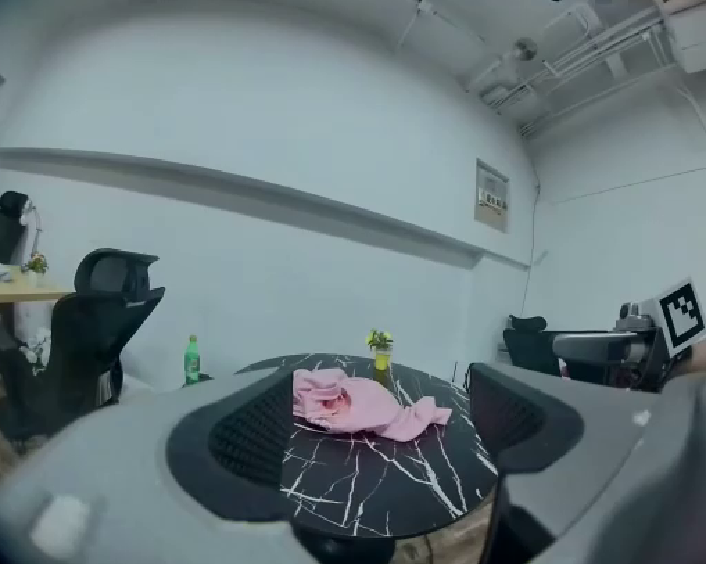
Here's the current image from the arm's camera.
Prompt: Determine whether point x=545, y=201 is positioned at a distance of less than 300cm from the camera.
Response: yes

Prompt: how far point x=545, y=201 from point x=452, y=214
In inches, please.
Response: ~49.9in

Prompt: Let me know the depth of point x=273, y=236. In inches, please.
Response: ~44.4in

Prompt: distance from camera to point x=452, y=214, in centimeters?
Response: ~126.9cm

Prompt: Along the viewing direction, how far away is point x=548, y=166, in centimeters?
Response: ~141.9cm

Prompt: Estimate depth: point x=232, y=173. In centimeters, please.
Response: ~92.6cm

